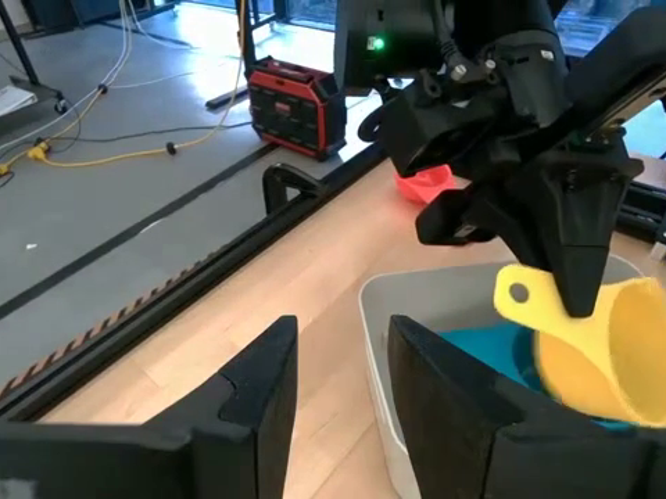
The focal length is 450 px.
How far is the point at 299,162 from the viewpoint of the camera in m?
2.282

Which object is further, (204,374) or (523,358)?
(204,374)

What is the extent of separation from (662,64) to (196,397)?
0.679 ft

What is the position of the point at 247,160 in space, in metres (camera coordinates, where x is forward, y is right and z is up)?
(2.335, -0.450, 0.468)

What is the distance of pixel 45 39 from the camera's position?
4060 mm

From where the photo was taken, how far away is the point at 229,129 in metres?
2.618

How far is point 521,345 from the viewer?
308mm

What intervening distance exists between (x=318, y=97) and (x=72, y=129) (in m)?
1.673

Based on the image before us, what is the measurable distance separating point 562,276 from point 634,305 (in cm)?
5.4

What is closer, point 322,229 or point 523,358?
point 523,358

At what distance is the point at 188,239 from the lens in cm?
184.7

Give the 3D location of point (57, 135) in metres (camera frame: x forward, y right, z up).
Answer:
(2.615, -1.680, 0.699)

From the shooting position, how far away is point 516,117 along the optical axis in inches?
9.33

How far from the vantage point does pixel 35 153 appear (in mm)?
2417

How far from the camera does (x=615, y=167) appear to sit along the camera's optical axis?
0.758ft

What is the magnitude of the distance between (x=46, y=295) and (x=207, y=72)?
2.311 meters

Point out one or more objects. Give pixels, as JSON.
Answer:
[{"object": "teal measuring cup", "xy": [493, 356]}]

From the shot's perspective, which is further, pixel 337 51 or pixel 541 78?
pixel 337 51
